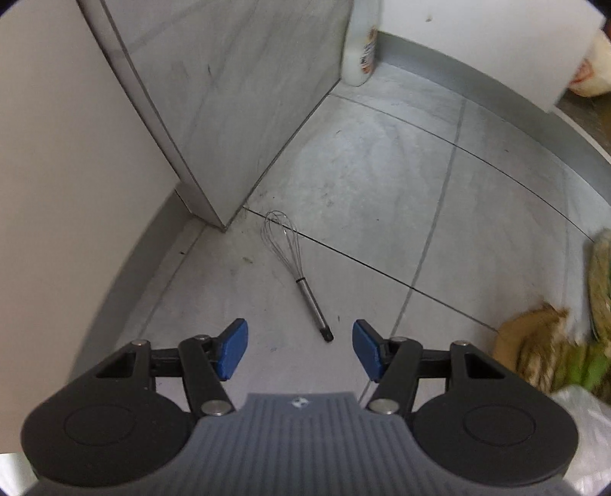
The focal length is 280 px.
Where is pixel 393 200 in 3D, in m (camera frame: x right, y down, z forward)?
(0.139, -0.085, 0.410)

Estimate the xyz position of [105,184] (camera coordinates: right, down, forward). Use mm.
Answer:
(-172, -64, 203)

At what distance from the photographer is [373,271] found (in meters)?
0.375

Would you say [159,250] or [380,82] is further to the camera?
[380,82]

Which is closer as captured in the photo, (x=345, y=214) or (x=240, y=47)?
(x=240, y=47)

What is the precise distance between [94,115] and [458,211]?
478 millimetres

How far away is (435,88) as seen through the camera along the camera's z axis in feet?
1.669

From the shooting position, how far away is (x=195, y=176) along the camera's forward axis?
0.951 ft

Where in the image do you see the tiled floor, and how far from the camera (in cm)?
(382,183), 42.1 cm

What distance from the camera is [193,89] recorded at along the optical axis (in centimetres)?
21.8

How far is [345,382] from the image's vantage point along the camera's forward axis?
330 mm

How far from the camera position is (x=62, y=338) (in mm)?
206

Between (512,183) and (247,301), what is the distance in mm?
515

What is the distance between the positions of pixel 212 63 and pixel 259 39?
7.7cm

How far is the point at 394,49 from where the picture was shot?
0.481 m

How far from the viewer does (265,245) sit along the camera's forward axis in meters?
0.396

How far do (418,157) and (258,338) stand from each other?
0.383m

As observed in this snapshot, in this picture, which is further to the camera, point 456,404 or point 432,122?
point 432,122
